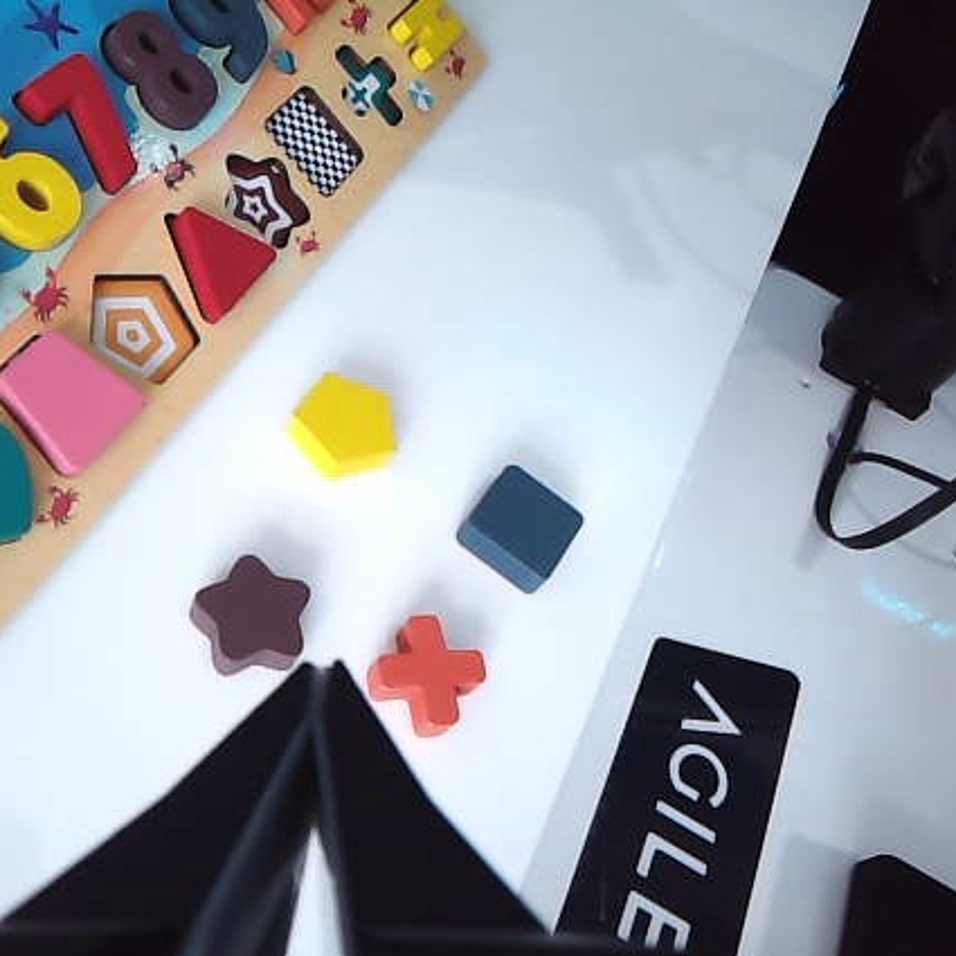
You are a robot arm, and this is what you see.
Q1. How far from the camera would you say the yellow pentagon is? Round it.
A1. 13 inches

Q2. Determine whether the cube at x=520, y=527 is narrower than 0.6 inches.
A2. No

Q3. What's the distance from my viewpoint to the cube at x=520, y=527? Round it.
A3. 14 inches

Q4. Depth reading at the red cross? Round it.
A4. 12 inches

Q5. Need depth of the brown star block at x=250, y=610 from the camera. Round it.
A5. 12 inches

